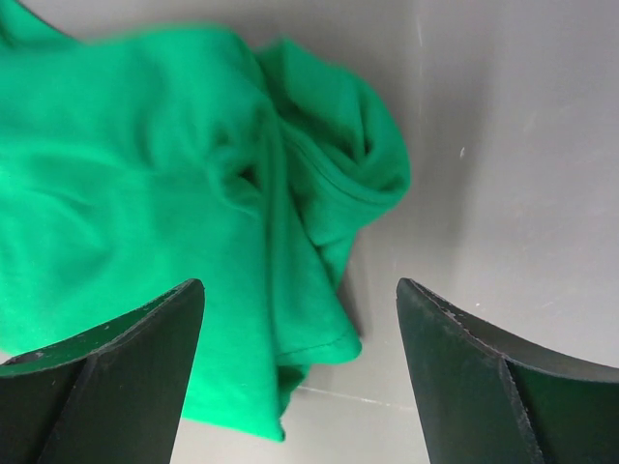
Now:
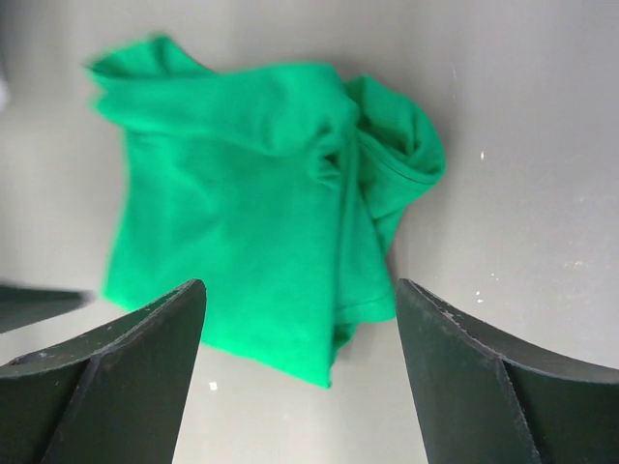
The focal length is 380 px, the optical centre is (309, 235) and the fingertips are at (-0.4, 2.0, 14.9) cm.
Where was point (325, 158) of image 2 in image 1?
[235, 175]
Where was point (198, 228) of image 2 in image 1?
[88, 266]
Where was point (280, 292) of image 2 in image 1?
[202, 348]
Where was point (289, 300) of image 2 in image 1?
[215, 356]
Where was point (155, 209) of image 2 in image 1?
[32, 238]
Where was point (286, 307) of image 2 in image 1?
[213, 364]
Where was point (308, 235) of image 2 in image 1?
[227, 277]
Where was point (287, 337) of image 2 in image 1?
[220, 397]
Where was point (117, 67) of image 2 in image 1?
out of view
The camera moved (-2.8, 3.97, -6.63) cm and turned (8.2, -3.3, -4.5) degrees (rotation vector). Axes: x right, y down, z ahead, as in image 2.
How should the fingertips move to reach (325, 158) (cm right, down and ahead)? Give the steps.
Same point in image 1: (235, 175)
Lens distortion: small
With the camera's turn undone = (235, 175) rotated by (-8.2, 3.3, 4.5) degrees = (261, 226)
Parallax in y = 226 - 158 = 68 px
Pixels from centre = 226 - 235 = -9 px
Depth = (focal length · move down - pixels from centre · move ahead) / parallax = (380 · 3.97 - (-9) · (-6.63)) / 68 = (1508.6 - 59.67) / 68 = 1448.93 / 68 = 21.3 cm
Right of the camera = (x - centre x) · depth / focal length = (325 - 309) · 21.3 / 380 = 0.9 cm
Down from the camera = (y - centre y) · depth / focal length = (158 - 235) · 21.3 / 380 = -4.3 cm
Offset = (right, down, depth) - fingertips = (0.9, -4.3, 21.3) - (-0.4, 2.0, 14.9) = (1.3, -6.3, 6.4) cm
Between the fingers? no
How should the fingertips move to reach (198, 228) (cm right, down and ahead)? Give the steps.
Same point in image 1: (88, 266)
Lens distortion: small
With the camera's turn undone = (88, 266) rotated by (-8.2, 3.3, 4.5) degrees = (109, 303)
Parallax in x = 109 - 198 = -89 px
Pixels from centre = 109 - 309 = -200 px
Depth = (focal length · move right - pixels from centre · move ahead) / parallax = (380 · (-2.8) - (-200) · (-6.63)) / (-89) = (-1064 - 1326) / (-89) = -2390 / (-89) = 26.9 cm
Right of the camera = (x - centre x) · depth / focal length = (198 - 309) · 26.9 / 380 = -7.9 cm
Down from the camera = (y - centre y) · depth / focal length = (228 - 235) · 26.9 / 380 = -0.5 cm
Offset = (right, down, depth) - fingertips = (-7.9, -0.5, 26.9) - (-0.4, 2.0, 14.9) = (-7.5, -2.5, 12.0) cm
Between the fingers? no
